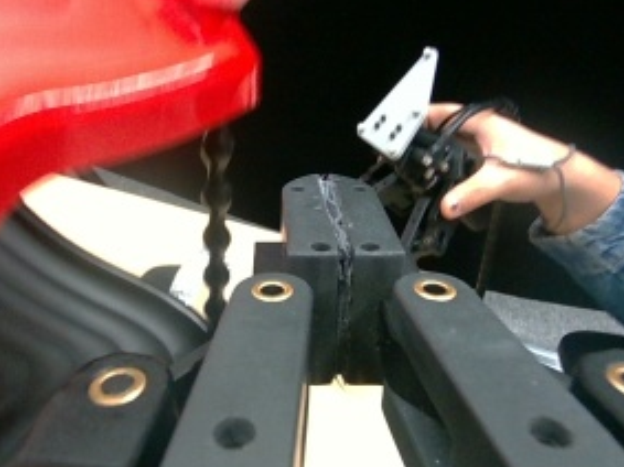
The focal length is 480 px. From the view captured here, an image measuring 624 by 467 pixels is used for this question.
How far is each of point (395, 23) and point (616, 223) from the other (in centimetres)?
64.9

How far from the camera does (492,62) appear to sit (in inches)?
36.01

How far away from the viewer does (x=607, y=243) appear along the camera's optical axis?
39.4 centimetres

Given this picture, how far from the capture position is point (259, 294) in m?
0.078

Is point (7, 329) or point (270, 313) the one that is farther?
point (7, 329)

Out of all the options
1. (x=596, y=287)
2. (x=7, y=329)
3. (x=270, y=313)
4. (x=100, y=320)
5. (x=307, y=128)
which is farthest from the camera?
(x=307, y=128)

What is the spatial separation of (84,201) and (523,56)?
0.802 metres

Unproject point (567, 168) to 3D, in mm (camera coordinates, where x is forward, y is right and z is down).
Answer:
(380, 198, -51)

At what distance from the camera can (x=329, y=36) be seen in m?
0.935

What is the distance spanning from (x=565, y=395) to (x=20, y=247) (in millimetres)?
328

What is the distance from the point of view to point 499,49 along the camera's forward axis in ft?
2.955

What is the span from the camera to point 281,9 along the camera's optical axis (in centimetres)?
92.6

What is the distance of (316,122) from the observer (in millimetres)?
1032

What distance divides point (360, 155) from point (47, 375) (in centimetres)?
87.1

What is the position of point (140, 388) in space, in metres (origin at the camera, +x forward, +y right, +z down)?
(0.057, -0.021, 0.019)

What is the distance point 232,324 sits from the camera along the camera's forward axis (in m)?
0.069

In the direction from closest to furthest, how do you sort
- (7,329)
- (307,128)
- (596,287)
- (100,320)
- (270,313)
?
(270,313) → (7,329) → (100,320) → (596,287) → (307,128)

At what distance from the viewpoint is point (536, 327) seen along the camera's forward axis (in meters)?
1.510

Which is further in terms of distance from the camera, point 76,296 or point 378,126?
point 378,126

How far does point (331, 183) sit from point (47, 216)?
0.546 metres

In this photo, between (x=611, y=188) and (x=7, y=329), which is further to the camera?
(x=611, y=188)

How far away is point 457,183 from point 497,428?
0.348 meters

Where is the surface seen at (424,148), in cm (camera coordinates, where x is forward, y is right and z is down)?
(36.3, 8.4, -6.4)
